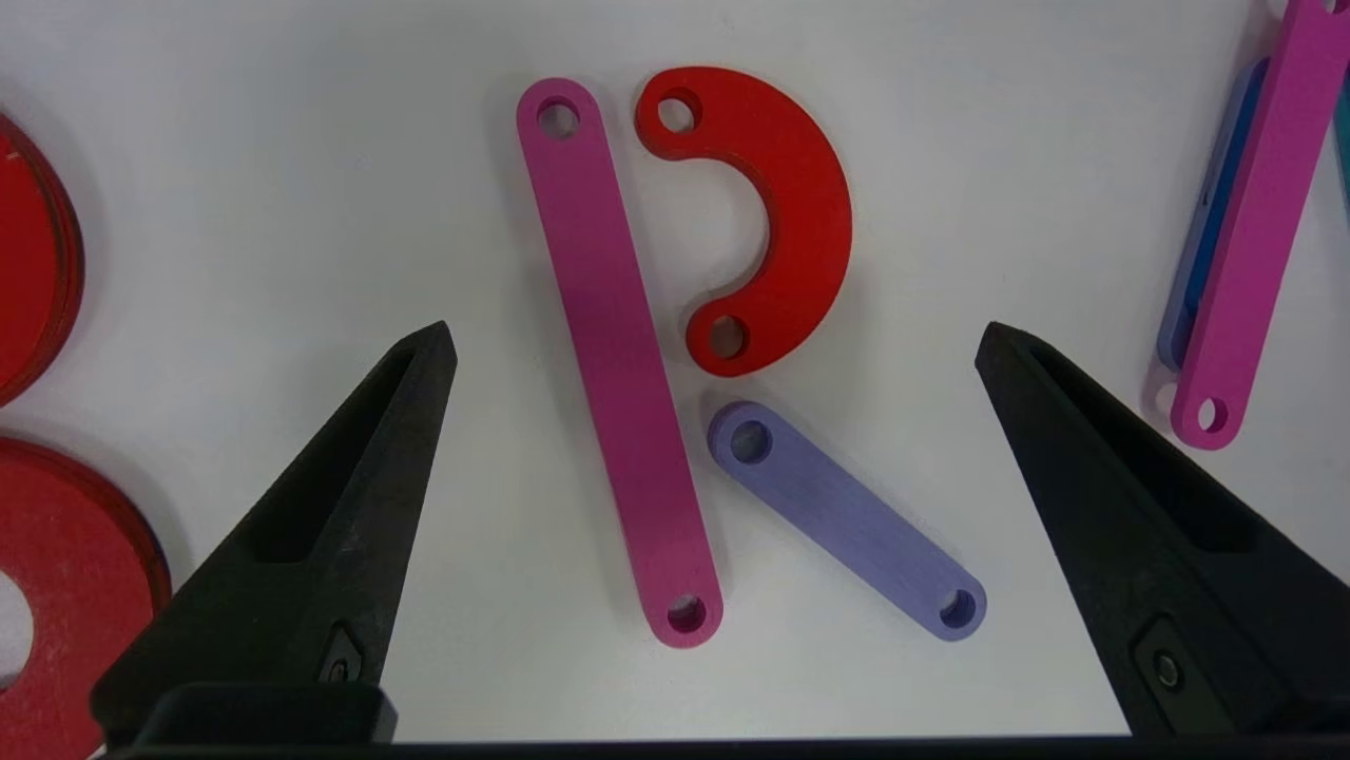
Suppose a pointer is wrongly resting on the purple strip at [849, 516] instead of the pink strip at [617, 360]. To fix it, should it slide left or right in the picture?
left
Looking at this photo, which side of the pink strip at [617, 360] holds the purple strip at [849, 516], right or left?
right
